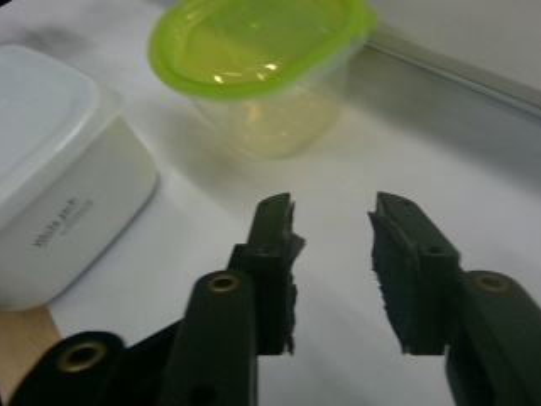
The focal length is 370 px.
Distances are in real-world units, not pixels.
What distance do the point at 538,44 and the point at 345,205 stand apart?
0.448 feet

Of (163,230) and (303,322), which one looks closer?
(303,322)

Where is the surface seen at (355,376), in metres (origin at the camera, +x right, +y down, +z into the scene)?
(0.034, 0.068, 0.142)

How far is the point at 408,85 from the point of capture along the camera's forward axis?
21.4cm

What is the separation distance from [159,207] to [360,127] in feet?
0.40

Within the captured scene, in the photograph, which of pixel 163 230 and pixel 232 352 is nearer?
pixel 232 352

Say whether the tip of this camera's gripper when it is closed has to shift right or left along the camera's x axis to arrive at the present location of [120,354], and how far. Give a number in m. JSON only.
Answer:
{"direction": "left", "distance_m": 0.042}

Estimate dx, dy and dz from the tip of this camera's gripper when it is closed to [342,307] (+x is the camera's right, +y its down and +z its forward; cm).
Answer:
(1.3, 3.9, 4.6)

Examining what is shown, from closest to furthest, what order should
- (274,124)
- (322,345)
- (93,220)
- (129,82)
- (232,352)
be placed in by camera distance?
(232,352), (322,345), (93,220), (274,124), (129,82)

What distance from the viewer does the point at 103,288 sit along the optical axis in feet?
0.64

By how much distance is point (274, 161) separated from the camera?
8.26 inches

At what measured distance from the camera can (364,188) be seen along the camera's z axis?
0.606 ft

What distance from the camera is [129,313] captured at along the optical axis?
0.18 m

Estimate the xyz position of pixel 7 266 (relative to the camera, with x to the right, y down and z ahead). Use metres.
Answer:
(-0.108, 0.026, 0.161)

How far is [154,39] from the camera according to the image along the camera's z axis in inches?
7.45

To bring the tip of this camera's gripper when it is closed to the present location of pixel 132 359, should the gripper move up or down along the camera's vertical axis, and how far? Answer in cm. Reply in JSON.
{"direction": "down", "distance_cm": 1.9}

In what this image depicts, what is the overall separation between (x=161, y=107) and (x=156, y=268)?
0.12 meters

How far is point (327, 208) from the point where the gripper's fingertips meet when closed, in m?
0.07

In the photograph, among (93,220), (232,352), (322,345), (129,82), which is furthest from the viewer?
(129,82)

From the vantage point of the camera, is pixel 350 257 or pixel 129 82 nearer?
pixel 350 257

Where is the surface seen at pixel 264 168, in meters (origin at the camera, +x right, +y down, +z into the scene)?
(-0.003, -0.020, 0.209)

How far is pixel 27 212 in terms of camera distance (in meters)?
0.16

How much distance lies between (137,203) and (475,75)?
7.70 inches

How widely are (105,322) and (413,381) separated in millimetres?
143

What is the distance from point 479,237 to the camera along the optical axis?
0.16 m

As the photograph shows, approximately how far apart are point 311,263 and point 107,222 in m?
0.10

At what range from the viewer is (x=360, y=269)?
16.3 cm
